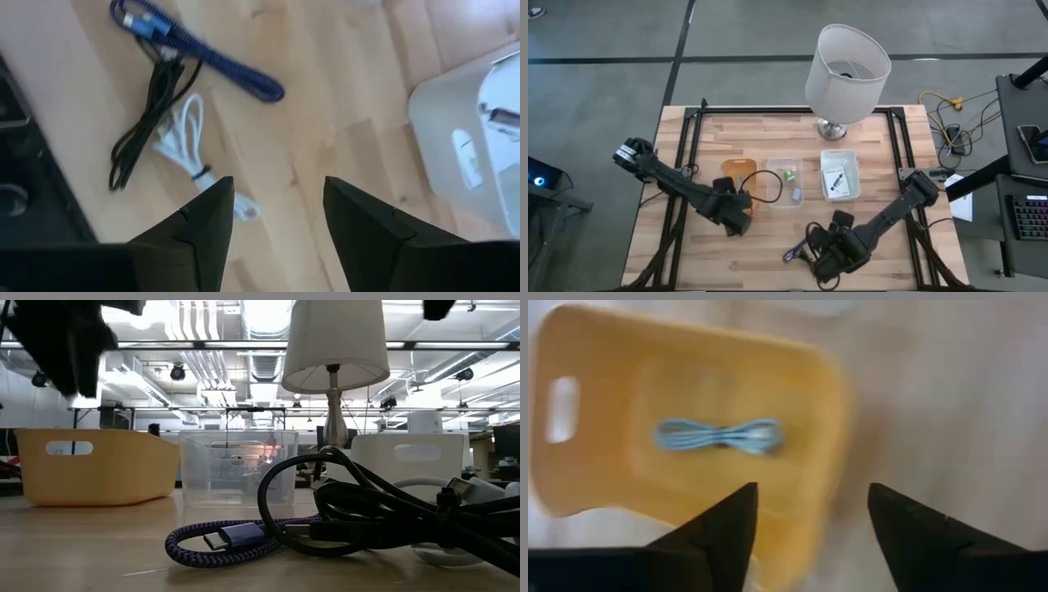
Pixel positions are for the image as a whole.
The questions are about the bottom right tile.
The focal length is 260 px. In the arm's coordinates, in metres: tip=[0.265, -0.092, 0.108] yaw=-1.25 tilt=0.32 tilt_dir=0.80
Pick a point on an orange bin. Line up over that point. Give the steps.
Orange bin: pixel (796, 422)
Going straight down, the gripper lands at: (823, 461)
Gap right in the picture ≈ -0.022 m
Gap up in the picture ≈ 0.034 m
Picture right, in the arm's axes = (cos(yaw), sin(yaw)) = (cos(-1.25), sin(-1.25)) = (0.315, -0.949)
Picture up, in the arm's axes = (-sin(yaw), cos(yaw)) = (0.949, 0.315)
Move = gap right · picture right + gap up · picture up = -0.022 · (0.315, -0.949) + 0.034 · (0.949, 0.315) = (0.025, 0.032) m
Goal = tip + move = (0.265, -0.092) + (0.025, 0.032) = (0.290, -0.060) m
Length of the move = √(0.025² + 0.032²) = 0.041 m
Lined up before moving (within 0.02 m)? 0.041 ≥ 0.02, so no
